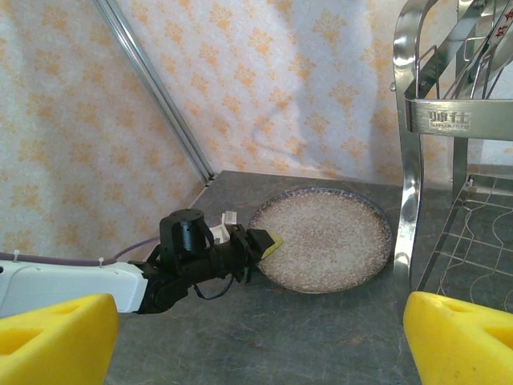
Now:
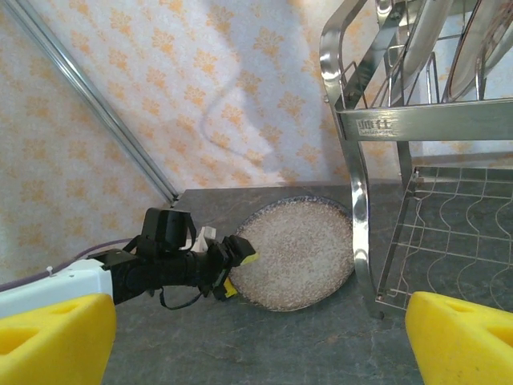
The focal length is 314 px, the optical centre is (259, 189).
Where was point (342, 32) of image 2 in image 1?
[423, 14]
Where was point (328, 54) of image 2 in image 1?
[404, 38]
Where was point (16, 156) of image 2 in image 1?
[69, 117]
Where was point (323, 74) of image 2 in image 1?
[395, 60]
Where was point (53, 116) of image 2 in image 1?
[106, 83]
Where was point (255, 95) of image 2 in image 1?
[306, 81]
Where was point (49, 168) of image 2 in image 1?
[97, 133]
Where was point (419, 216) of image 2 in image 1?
[468, 227]
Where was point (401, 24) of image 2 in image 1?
[484, 14]
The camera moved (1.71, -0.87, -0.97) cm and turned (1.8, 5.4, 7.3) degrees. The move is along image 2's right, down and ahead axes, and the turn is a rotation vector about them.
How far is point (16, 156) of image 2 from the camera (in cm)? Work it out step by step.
Same point in image 1: (69, 117)
Lens distortion: small
Corrected for the turn = (69, 117) rotated by (-1.8, -5.4, -7.3) degrees = (20, 151)
Parallax in y = 151 - 156 = -5 px, too small to triangulate
Estimated depth ≈ 65.4 cm
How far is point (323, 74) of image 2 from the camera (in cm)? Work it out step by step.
Same point in image 1: (395, 60)
Lens distortion: small
Corrected for the turn = (395, 60) rotated by (-1.8, -5.4, -7.3) degrees = (344, 62)
Parallax in x = 344 - 323 = 21 px
Pixels from centre = 344 - 259 = 85 px
Depth = (focal length × move right - pixels from centre × move ahead) / parallax = (314 × 1.71 - 85 × (-0.97)) / 21 = (536.94 - (-82.45)) / 21 = 619.39 / 21 = 29.5 cm
